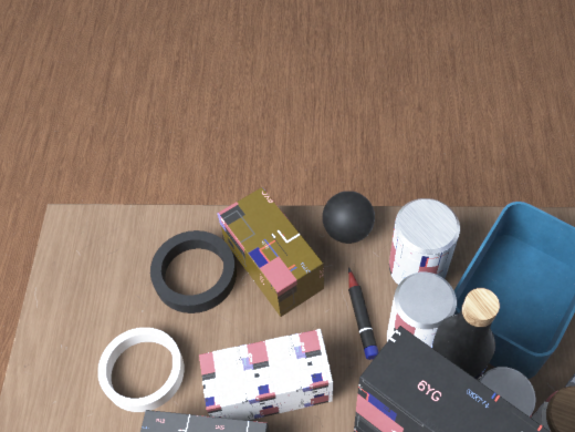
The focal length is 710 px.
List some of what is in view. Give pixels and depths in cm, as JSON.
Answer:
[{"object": "bin", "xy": [531, 283], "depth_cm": 87.1}, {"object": "box", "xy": [272, 250], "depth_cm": 83.6}]

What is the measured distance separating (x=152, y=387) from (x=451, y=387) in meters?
0.433

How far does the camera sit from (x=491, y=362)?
0.819 meters

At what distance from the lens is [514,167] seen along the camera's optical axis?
198.0 cm

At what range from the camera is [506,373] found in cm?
68.1

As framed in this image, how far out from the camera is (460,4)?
91.31 inches

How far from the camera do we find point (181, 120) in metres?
2.124

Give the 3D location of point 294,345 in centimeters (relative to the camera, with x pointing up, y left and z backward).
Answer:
(-14.0, -0.8, -77.4)

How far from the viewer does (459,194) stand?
6.380ft

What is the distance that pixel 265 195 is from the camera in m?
0.876

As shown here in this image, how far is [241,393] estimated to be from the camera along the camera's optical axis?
0.750 m

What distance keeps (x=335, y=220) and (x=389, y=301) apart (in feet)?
0.395

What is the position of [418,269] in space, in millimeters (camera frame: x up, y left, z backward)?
(-63, -152, -819)
